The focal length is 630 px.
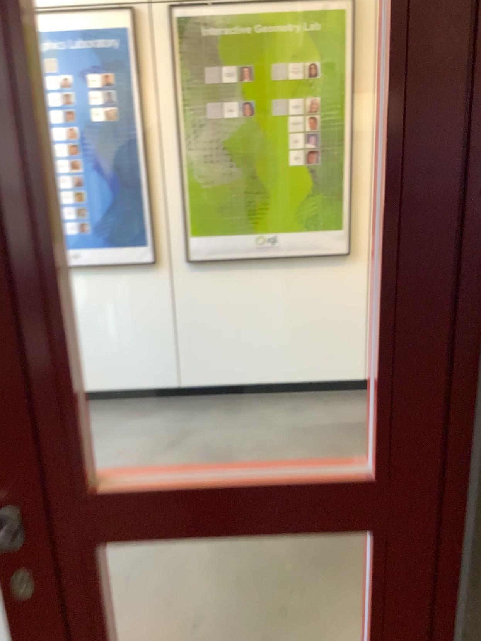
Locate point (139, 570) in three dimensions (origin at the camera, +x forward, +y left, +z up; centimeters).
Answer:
(232, 38, -93)

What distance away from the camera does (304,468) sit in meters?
0.92

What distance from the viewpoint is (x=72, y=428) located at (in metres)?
0.85

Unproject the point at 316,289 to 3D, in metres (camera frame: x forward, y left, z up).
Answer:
(3.56, -0.43, 0.18)

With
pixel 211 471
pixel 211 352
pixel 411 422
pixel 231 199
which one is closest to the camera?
pixel 411 422

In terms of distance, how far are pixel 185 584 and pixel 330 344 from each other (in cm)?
182

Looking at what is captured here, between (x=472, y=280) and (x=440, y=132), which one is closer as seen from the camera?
(x=440, y=132)

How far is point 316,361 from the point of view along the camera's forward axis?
3.72 m

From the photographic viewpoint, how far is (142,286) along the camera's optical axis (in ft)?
11.6

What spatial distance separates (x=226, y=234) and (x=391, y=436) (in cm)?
263

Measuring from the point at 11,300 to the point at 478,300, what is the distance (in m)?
0.59

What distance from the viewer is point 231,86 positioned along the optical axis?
321 cm

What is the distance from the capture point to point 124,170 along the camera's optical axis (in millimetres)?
3360

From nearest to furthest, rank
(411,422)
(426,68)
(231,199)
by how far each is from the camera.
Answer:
(426,68) < (411,422) < (231,199)

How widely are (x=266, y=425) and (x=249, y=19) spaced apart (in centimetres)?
209

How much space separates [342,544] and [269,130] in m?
2.07

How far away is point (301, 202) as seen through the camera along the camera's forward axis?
3.38m

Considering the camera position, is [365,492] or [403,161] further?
[365,492]

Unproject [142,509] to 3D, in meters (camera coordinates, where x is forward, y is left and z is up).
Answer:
(0.88, 0.14, -0.27)

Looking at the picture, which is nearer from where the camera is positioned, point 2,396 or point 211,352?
point 2,396

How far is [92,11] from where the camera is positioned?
310 centimetres

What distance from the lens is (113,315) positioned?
11.8ft

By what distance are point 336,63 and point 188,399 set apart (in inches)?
79.2
